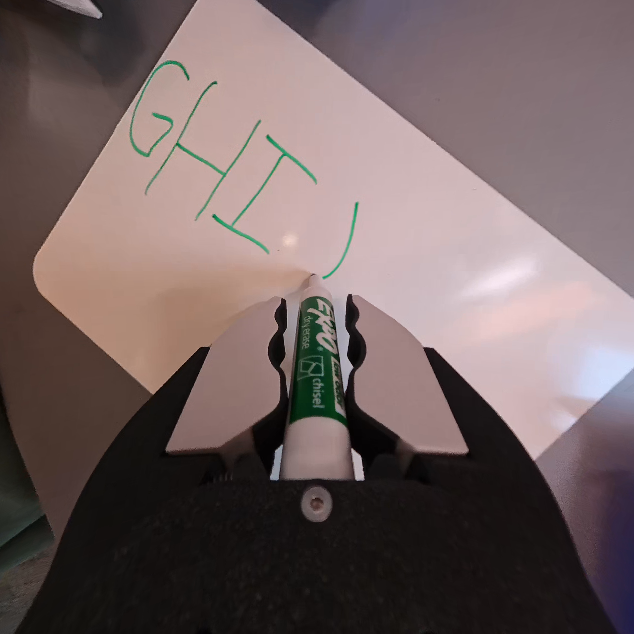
What depth does the camera see the surface at x=60, y=26 at (m)? Answer in a sentence.
Answer: I'd estimate 0.172 m.
From where this photo was taken, how far away is the surface at x=510, y=134 (m)? Answer in a sentence.
Answer: It's roughly 0.145 m from the lens.
I need to know which is nearer the camera, the surface at x=401, y=445 or the surface at x=517, y=260. Tell me briefly.
Answer: The surface at x=401, y=445, by the look of it.
